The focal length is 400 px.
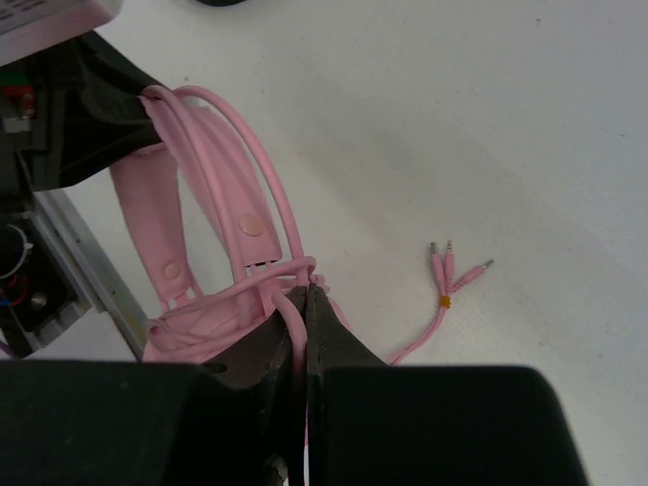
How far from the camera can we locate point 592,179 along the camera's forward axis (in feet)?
1.238

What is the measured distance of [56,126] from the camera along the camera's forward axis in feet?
0.463

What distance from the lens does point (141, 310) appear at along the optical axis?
0.440 m

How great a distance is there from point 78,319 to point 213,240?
0.608 ft

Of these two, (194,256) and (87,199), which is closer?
(194,256)

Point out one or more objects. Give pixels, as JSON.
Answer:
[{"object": "headband", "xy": [192, 203]}]

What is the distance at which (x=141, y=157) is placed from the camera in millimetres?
234

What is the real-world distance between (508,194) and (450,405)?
1.318ft

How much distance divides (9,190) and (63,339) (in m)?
0.352

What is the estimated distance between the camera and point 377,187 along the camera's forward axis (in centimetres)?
41.6

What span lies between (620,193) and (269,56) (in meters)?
0.404

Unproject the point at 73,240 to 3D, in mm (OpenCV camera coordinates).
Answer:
(-312, -11, 489)

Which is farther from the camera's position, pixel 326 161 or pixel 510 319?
pixel 326 161

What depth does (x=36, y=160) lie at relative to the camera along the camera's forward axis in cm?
16.1

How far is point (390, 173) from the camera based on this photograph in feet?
1.368

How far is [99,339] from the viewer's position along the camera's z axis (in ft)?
1.441

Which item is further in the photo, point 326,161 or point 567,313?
point 326,161

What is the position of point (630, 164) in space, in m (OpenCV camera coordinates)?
(0.292, -0.081, 0.374)
